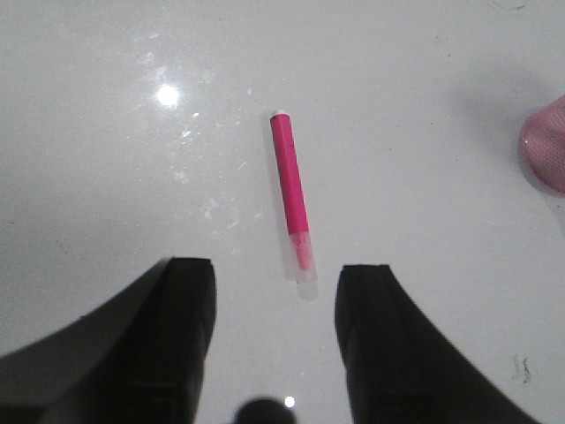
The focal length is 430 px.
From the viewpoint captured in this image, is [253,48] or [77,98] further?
[253,48]

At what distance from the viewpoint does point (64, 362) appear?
2.76 inches

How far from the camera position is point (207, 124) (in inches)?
13.39

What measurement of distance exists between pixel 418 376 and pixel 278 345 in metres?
0.239

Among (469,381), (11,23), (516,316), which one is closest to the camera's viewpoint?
(469,381)

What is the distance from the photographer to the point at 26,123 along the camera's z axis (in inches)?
12.83

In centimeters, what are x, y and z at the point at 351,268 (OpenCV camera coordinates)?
(1.8, 2.0, 11.3)

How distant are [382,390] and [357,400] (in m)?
0.015

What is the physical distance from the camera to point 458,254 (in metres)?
0.333

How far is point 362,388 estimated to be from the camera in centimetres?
8.2

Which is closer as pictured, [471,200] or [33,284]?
[33,284]

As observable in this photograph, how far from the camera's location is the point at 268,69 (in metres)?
0.359

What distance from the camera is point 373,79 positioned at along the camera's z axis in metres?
0.365

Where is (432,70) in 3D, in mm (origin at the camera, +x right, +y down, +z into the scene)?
(128, -105, 373)

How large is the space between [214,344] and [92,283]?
0.310ft

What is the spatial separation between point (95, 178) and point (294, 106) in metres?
0.162

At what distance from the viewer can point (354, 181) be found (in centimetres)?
34.0

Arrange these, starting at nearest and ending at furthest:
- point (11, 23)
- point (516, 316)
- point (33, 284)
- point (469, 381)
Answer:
1. point (469, 381)
2. point (33, 284)
3. point (516, 316)
4. point (11, 23)

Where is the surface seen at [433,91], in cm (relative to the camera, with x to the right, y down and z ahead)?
(12.7, -8.5, 36.8)

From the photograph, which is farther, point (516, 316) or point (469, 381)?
point (516, 316)

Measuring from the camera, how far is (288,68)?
0.360 meters

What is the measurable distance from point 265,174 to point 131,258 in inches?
4.51

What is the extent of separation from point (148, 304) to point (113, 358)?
0.020 metres
